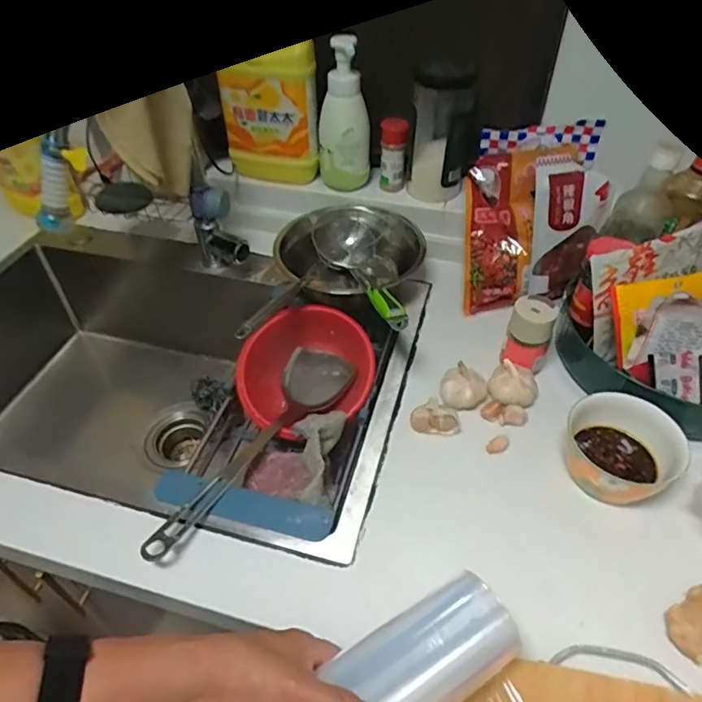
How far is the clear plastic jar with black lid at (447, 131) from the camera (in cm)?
75.9
